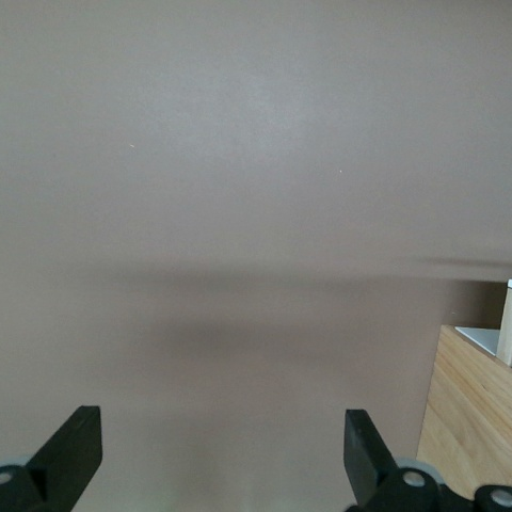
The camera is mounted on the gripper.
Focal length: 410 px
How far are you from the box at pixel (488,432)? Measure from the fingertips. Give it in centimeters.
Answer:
43.7
